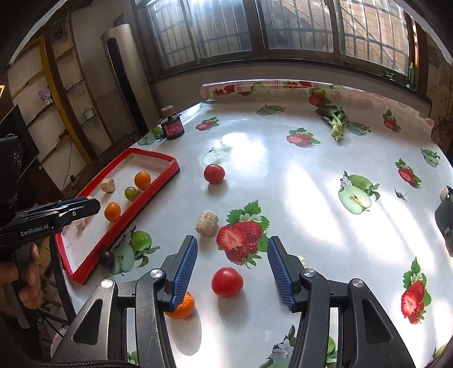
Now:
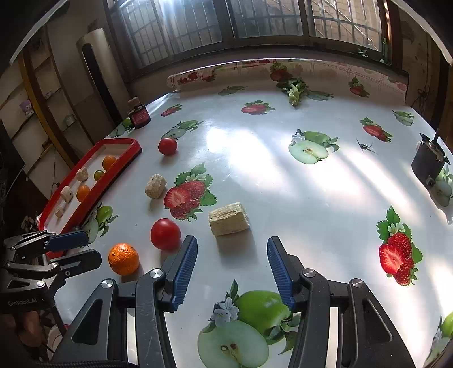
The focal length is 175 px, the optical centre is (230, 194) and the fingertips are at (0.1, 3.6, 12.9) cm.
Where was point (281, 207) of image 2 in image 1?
[333, 260]
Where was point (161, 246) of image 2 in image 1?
[222, 295]
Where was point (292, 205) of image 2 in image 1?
[343, 257]
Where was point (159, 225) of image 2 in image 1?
[223, 275]
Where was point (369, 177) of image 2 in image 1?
[402, 228]
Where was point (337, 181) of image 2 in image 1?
[379, 233]
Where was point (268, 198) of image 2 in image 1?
[322, 249]
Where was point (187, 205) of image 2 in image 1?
[244, 250]
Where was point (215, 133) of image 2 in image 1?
[264, 165]
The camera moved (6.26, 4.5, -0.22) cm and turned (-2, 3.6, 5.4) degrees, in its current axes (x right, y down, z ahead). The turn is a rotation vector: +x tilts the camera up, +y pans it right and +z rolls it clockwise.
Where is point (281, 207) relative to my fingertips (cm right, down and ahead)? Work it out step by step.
Match in image 1: (333, 260)
Lens distortion: too large to triangulate
Estimated depth ≈ 18.3 cm
Right of the camera = (x - centre x) × depth / focal length = (281 - 230) × 18.3 / 175 = 5.3 cm
Down from the camera = (y - centre y) × depth / focal length = (207 - 194) × 18.3 / 175 = 1.4 cm
From the fingertips = (right, down, depth) - fingertips = (5.3, 1.4, 18.3) - (0.1, 3.6, 12.9) = (5.2, -2.2, 5.4) cm
Is that point where the fingertips would close? no
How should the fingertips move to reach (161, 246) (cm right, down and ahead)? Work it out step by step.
Match in image 1: (222, 295)
Lens distortion: too large to triangulate
Estimated depth ≈ 16.0 cm
Right of the camera ≈ -7.0 cm
Down from the camera ≈ 5.2 cm
From the fingertips = (right, down, depth) - fingertips = (-7.0, 5.2, 16.0) - (0.1, 3.6, 12.9) = (-7.1, 1.6, 3.1) cm
Is that point where the fingertips would close? no
